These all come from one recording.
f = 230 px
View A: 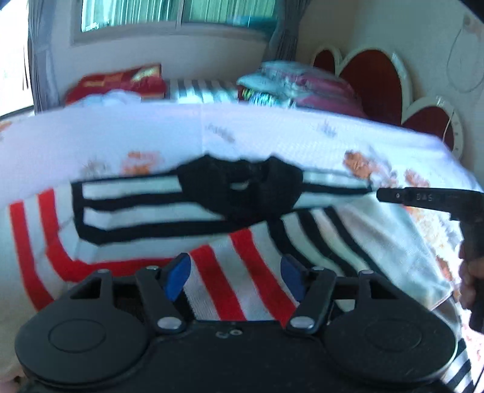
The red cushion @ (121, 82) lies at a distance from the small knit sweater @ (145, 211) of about 1378 mm.
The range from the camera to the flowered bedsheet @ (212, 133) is 337 mm.
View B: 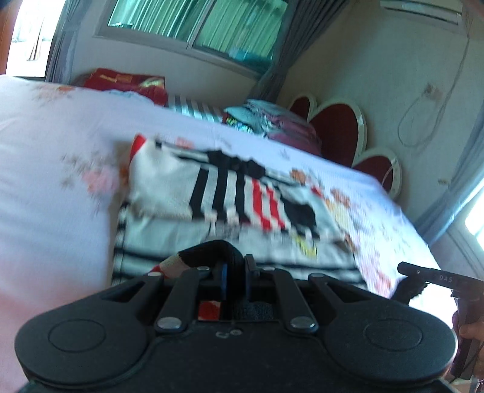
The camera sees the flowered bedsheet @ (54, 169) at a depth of 272 mm.
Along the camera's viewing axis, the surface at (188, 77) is 1753 mm out.
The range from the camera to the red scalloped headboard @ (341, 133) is 1538 mm.
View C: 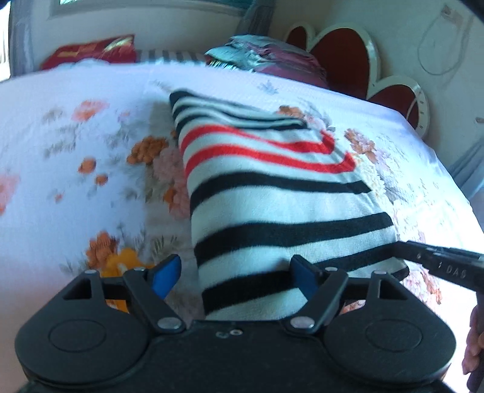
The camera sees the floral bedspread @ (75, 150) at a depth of 212 mm.
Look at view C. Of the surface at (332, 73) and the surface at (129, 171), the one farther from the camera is the surface at (332, 73).
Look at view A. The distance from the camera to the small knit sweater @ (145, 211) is 206 mm.
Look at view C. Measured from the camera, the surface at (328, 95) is 546 mm away.
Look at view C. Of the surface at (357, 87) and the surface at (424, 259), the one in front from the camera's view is the surface at (424, 259).
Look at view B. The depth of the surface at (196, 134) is 580 mm.
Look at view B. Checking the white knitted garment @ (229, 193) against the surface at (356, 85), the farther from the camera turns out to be the surface at (356, 85).
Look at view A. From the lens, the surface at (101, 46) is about 1150 mm away.
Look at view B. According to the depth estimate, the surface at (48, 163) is 273 mm from the camera.
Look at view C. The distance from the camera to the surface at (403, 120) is 650 mm.
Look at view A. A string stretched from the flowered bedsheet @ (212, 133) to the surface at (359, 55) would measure 1492 mm.
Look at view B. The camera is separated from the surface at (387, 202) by 911 mm.
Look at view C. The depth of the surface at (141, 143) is 248 mm.
